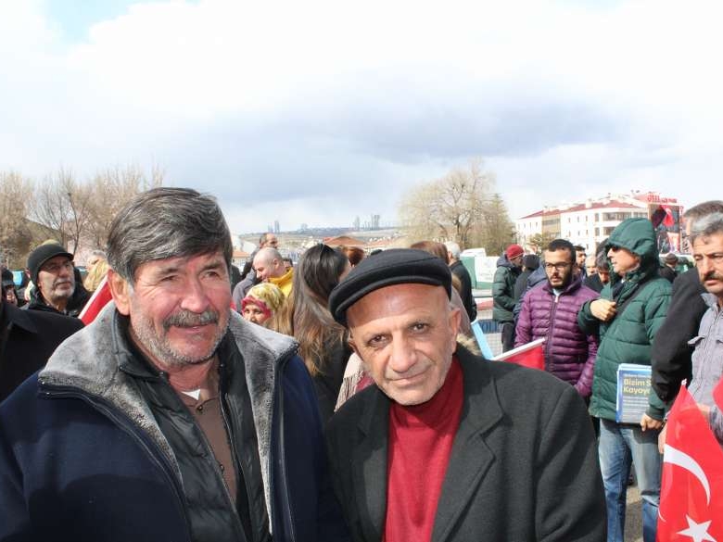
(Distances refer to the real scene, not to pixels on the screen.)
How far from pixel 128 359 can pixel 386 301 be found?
29.7 inches

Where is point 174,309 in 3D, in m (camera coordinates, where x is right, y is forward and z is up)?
(-0.55, 1.81, -0.11)

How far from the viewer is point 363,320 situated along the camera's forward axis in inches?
72.4

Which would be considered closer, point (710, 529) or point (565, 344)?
point (710, 529)

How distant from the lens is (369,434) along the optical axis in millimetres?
1869

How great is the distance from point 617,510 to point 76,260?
48.1m

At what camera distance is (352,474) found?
186 centimetres

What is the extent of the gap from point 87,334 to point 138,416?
319mm

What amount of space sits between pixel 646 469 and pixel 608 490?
456mm

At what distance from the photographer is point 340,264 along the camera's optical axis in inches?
162

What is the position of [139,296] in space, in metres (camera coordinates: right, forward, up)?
(-0.65, 1.81, -0.08)

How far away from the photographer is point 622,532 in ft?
14.4

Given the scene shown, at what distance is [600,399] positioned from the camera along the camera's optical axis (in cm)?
437

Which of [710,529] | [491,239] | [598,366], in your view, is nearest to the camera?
[710,529]

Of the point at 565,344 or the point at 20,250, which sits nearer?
the point at 565,344

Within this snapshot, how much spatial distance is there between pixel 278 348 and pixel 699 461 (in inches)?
82.8

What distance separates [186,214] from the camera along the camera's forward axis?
1794 millimetres

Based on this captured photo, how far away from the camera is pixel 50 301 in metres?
5.59

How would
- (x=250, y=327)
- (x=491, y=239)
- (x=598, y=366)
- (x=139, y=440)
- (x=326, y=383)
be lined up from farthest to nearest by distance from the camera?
(x=491, y=239) > (x=598, y=366) > (x=326, y=383) > (x=250, y=327) > (x=139, y=440)

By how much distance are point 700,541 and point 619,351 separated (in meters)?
1.62

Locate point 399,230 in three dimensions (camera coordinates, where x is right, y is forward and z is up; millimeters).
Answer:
(4266, 68487, 4525)

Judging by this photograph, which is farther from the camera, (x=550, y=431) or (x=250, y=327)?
(x=250, y=327)

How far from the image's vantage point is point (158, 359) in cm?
188
